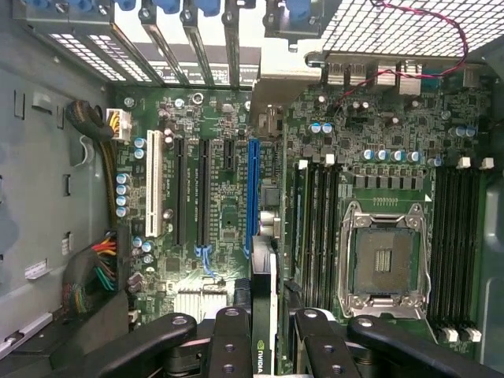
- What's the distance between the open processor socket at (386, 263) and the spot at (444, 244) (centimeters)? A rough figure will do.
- 5 cm.
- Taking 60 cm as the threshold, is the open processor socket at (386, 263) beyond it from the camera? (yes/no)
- No.
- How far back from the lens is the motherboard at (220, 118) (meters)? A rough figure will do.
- 0.26 m.
